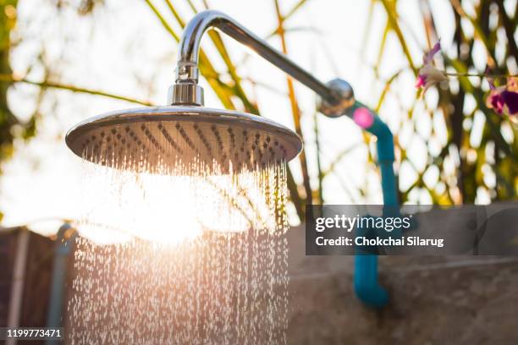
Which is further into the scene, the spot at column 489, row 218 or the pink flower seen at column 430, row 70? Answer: The spot at column 489, row 218, I'd say.
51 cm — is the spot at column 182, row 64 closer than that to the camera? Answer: No
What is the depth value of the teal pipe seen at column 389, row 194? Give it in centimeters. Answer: Roughly 105.4 cm from the viewpoint.
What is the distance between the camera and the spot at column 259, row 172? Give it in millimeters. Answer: I'd estimate 852 mm.
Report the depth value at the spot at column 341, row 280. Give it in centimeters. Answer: 115.2 cm or so.
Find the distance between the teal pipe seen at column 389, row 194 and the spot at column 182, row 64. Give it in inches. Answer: About 14.2 in.
